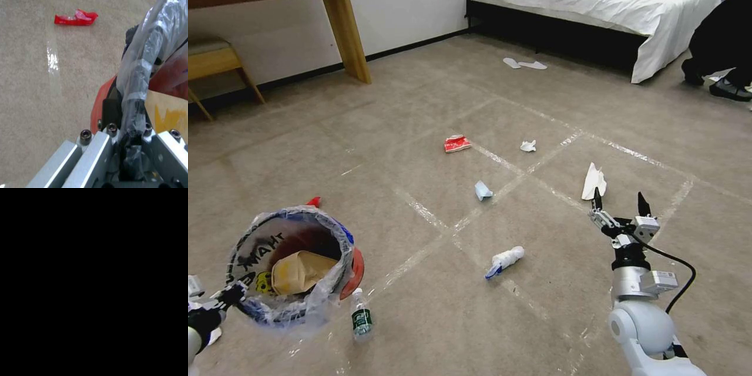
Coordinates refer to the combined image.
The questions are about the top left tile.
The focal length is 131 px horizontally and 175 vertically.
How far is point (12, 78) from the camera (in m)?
0.446
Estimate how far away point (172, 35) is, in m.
0.099
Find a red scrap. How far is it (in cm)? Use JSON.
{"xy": [75, 18], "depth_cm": 65.2}
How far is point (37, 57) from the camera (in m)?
0.512
